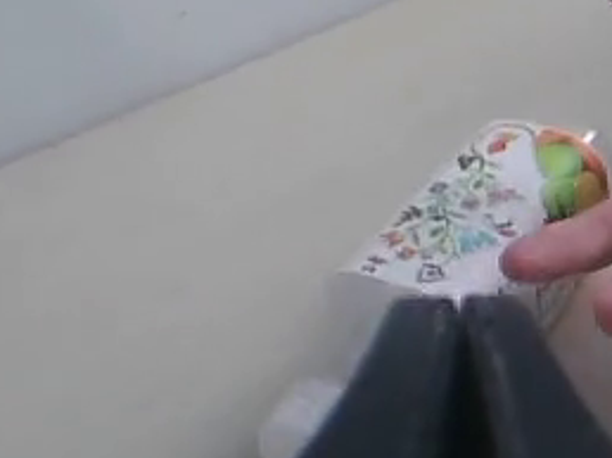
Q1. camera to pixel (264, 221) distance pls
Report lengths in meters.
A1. 0.541 m

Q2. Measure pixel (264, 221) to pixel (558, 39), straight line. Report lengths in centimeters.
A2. 21.5 cm

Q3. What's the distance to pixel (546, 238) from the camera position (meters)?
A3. 0.359 m

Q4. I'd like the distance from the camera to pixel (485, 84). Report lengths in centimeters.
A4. 61.1 cm

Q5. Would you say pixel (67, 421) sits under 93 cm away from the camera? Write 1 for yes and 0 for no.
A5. 1

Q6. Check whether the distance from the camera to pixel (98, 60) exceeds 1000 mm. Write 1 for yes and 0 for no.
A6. 0

